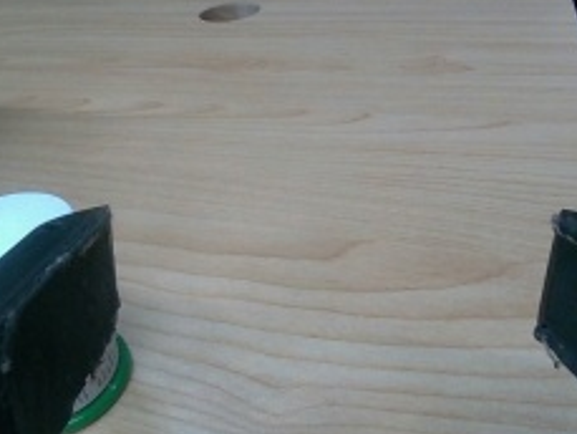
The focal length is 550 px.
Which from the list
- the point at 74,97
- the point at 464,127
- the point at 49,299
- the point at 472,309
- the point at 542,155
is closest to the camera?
the point at 49,299

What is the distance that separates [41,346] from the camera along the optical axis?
0.067 meters

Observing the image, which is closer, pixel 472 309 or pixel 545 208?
pixel 472 309

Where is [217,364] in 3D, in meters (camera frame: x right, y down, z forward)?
(-0.021, 0.044, 0.162)

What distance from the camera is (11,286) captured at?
6.5 centimetres

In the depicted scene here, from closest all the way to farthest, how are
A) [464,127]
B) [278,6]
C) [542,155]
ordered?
[542,155]
[464,127]
[278,6]

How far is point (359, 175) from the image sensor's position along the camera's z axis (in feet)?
0.777

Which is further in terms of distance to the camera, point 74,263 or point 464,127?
point 464,127

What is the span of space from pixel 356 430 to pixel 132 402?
0.063 m

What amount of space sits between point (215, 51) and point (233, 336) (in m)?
0.252

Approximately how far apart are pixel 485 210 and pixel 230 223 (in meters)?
0.098

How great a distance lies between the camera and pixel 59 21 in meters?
0.462

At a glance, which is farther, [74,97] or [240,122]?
[74,97]

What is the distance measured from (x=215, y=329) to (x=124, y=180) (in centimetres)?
10.6

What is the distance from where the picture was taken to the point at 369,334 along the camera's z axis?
0.167m

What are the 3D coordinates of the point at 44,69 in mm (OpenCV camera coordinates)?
(-170, -102, 374)

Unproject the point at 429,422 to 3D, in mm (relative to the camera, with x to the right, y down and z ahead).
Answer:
(36, 53, 142)

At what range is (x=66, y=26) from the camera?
0.447 metres

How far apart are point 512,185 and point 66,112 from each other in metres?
0.243

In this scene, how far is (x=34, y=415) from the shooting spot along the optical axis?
2.56 inches

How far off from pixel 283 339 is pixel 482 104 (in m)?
0.175

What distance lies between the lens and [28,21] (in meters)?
0.471

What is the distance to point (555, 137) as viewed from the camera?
0.248 metres
